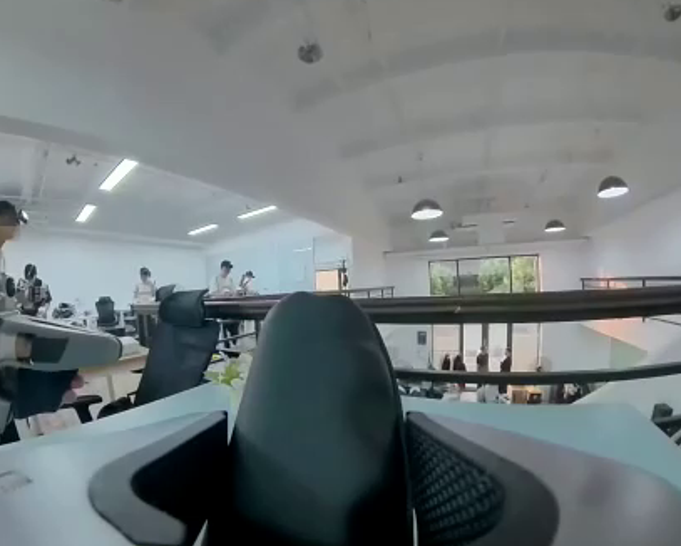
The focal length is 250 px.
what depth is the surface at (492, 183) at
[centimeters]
502.0

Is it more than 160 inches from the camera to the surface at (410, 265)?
Yes.

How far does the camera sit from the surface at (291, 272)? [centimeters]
535.0

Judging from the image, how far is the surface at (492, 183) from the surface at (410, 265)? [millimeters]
2832

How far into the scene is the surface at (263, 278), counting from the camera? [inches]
214.3

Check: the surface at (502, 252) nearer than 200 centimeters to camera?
No.

